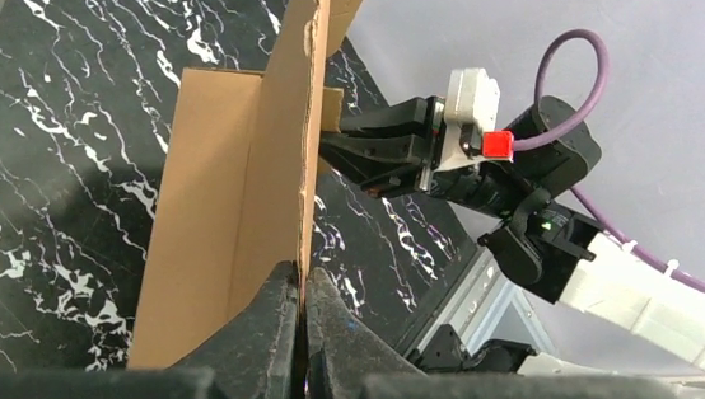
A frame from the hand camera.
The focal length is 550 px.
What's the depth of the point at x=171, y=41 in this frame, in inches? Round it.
23 inches
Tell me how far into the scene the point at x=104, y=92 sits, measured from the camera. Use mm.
511 millimetres
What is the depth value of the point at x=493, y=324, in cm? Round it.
83 centimetres
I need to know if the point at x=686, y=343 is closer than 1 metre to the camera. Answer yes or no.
Yes
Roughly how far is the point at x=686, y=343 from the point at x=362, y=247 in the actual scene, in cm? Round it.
35 centimetres
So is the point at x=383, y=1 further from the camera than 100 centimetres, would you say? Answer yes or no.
No
